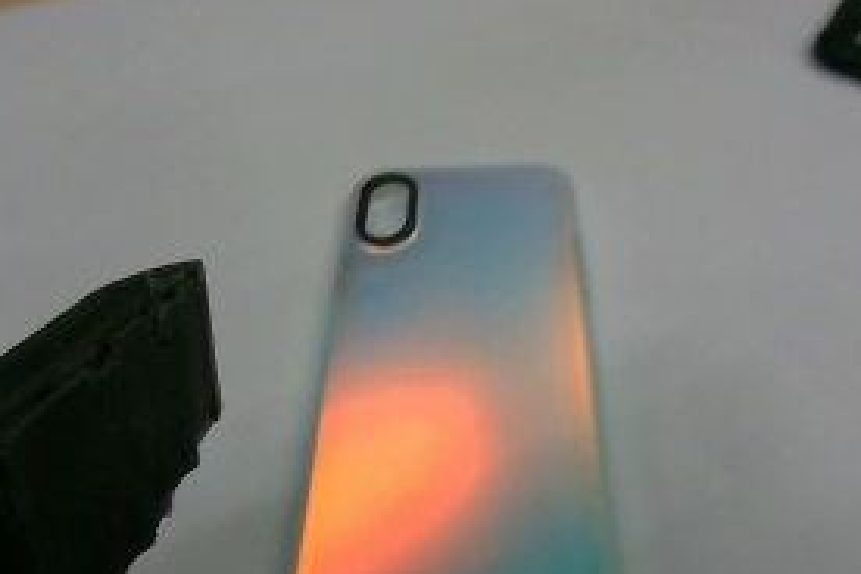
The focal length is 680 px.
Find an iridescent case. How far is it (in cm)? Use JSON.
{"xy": [457, 544], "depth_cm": 16.3}
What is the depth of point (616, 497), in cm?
17.0
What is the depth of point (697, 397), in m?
0.19
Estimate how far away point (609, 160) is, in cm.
24.5
